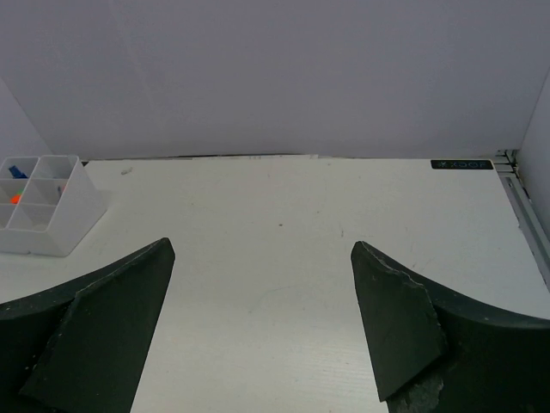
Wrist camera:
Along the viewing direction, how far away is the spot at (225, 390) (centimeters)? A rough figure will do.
Roughly 41 cm

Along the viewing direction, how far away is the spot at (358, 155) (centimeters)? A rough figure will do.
Roughly 77 cm

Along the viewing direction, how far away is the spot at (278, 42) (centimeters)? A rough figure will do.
Roughly 64 cm

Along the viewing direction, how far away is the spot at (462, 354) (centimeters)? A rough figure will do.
Roughly 6 cm

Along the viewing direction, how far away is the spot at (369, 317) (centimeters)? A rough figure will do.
Roughly 12 cm

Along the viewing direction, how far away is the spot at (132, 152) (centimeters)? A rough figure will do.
Roughly 93 cm

